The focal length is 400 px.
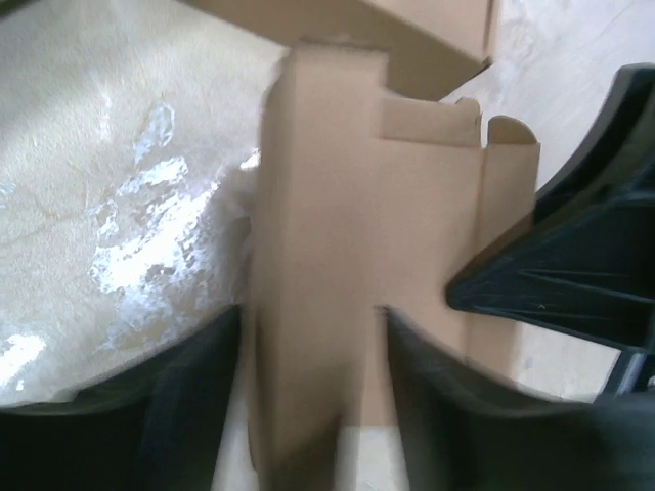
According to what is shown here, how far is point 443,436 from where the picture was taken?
73mm

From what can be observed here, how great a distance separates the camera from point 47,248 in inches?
6.49

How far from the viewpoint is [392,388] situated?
126 millimetres

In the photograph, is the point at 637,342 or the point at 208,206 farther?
the point at 208,206

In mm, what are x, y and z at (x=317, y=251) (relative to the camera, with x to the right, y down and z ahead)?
(-5, 1, 117)

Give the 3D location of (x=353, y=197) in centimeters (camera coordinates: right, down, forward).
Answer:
(0.6, -1.5, 11.9)

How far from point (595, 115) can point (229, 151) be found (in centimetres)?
31.3

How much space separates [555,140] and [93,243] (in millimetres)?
321

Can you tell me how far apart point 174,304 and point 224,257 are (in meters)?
0.032

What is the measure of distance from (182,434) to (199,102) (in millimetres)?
163

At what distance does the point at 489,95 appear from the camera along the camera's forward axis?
285 millimetres

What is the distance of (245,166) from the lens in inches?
8.05

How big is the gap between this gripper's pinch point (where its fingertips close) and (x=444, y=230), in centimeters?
7.9

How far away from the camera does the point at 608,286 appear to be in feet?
0.507

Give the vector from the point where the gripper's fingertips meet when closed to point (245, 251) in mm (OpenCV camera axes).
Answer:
(-36, -23, 51)

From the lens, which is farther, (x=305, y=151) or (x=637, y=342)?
(x=637, y=342)

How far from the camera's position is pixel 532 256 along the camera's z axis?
16.3 cm

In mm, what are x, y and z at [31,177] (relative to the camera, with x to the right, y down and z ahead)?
(-127, -30, 165)

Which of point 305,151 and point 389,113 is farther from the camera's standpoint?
point 389,113

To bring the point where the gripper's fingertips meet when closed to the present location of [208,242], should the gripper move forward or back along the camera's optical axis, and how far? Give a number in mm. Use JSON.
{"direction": "forward", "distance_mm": 44}

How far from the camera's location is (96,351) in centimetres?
16.8

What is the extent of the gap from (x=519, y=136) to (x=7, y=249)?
225mm

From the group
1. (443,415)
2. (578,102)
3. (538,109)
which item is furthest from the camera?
(578,102)

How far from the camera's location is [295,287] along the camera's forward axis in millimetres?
116

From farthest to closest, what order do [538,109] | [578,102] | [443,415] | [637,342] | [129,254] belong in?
[578,102]
[538,109]
[129,254]
[637,342]
[443,415]

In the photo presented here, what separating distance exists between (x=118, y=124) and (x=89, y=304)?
0.082 meters

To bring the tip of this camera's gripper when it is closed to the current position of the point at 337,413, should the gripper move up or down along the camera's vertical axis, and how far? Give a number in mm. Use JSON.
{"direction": "down", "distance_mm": 26}
